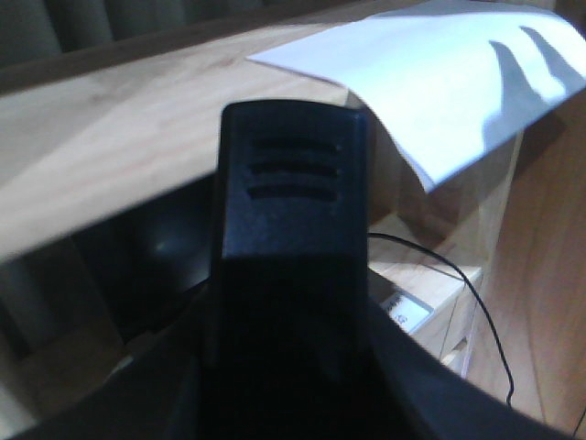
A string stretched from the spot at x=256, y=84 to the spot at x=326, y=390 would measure 27.2 centimeters.
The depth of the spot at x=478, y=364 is 88.0 centimeters.
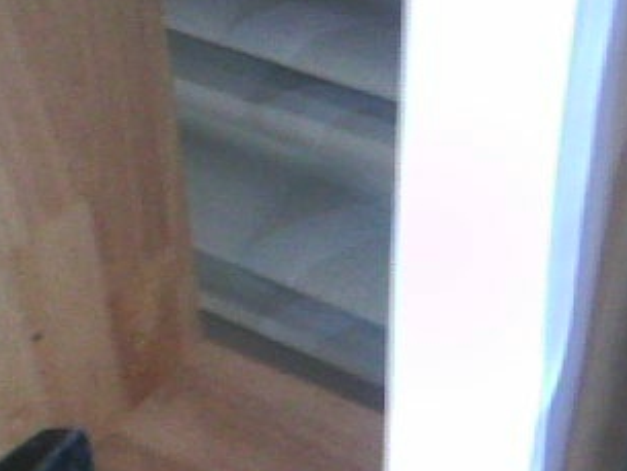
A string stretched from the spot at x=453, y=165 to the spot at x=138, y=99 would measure 51.9 centimeters.
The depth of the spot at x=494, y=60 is 13.5 centimeters.
